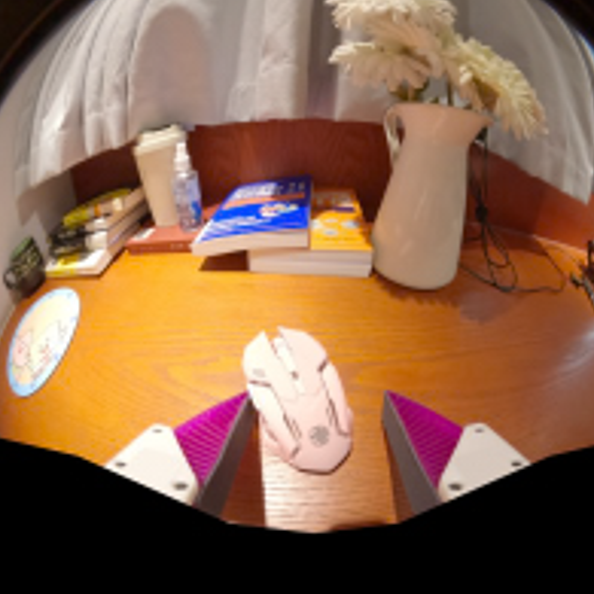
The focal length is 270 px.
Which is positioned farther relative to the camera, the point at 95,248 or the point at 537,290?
the point at 95,248

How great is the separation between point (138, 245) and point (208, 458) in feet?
1.264

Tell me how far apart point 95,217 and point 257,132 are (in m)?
0.320

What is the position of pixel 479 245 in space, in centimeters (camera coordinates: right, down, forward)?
(32.7, -9.3, 39.1)

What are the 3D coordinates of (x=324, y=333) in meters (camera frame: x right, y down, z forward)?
(0.026, 0.036, 0.257)

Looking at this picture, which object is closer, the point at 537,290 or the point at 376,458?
the point at 376,458

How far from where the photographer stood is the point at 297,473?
0.159 m

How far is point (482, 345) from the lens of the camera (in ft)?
0.763

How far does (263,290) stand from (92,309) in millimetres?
248

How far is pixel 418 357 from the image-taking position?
0.229 meters

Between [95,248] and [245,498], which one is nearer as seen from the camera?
[245,498]

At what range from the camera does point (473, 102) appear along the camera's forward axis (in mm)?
137

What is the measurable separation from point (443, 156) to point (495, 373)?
22.8 centimetres

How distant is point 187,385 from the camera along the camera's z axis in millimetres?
213

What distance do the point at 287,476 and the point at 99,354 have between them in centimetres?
23.6

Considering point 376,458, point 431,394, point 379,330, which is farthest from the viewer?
point 379,330

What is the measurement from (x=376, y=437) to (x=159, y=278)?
0.319 metres

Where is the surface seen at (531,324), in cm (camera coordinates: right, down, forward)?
(30.7, 3.9, 24.6)

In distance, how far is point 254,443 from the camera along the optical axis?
17.6cm

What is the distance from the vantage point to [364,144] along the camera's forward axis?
0.398 metres

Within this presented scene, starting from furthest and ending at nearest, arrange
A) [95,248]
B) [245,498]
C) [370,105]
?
[95,248] → [370,105] → [245,498]

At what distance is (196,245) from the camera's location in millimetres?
308

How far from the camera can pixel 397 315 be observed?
0.273m
